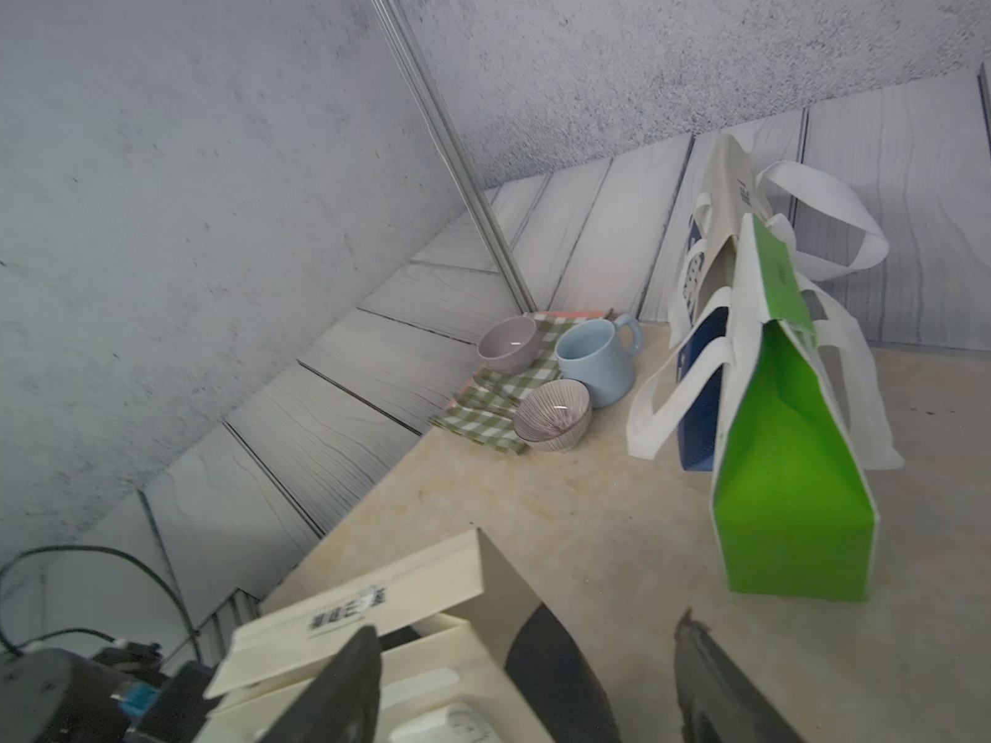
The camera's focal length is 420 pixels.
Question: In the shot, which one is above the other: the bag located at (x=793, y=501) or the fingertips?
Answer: the bag located at (x=793, y=501)

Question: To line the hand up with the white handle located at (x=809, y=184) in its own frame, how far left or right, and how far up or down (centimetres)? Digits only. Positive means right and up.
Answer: (23.3, 7.9)

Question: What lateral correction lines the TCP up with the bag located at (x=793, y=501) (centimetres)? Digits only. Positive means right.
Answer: 17.4

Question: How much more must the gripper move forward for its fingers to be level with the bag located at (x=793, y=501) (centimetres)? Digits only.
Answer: 16.0

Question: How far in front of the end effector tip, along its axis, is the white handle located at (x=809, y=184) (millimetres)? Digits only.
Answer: 331

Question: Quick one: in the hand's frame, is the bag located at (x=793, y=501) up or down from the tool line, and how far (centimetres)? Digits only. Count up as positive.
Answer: -9.7

